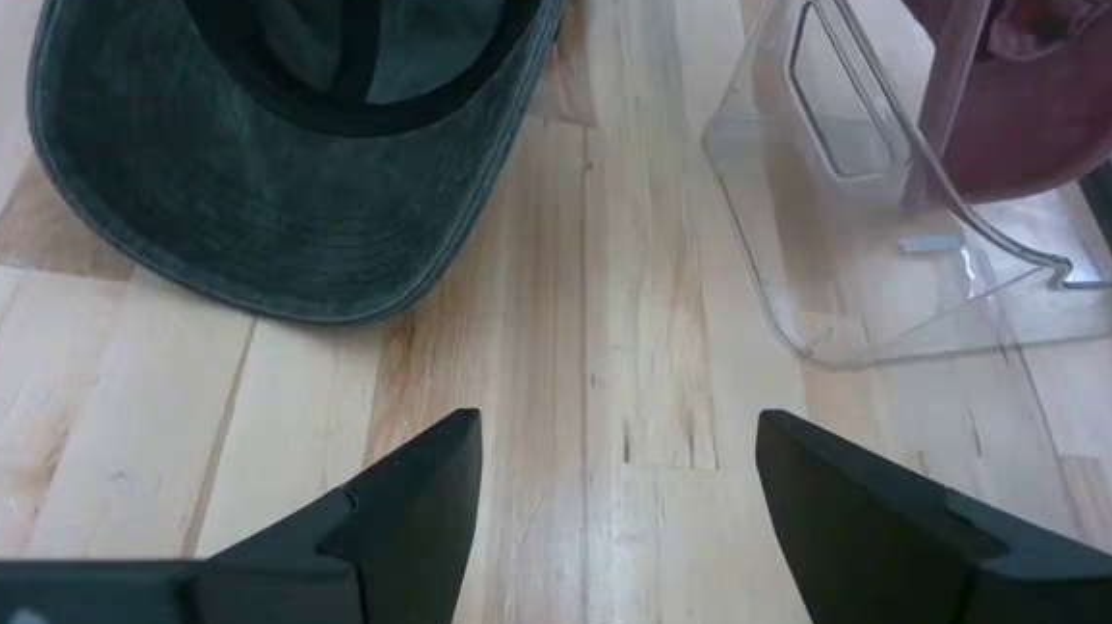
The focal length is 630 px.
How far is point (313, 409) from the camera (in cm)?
21.2
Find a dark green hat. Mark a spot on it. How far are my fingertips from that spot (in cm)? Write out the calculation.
Where the fingertips would meet: pixel (621, 429), depth ≈ 10.9 cm
Dark green hat: pixel (290, 147), depth ≈ 23.1 cm
Forward = object depth − fingertip depth = 23.1 − 10.9 = 12.2 cm
Right of the fingertips ≈ -11.1 cm
Down from the fingertips ≈ -8.4 cm
Straight-line distance = √(forward² + right² + down²) = √(12.2² + (-11.1)² + (-8.4)²) = 18.5 cm
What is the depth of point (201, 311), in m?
0.217
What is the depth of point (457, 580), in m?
0.091
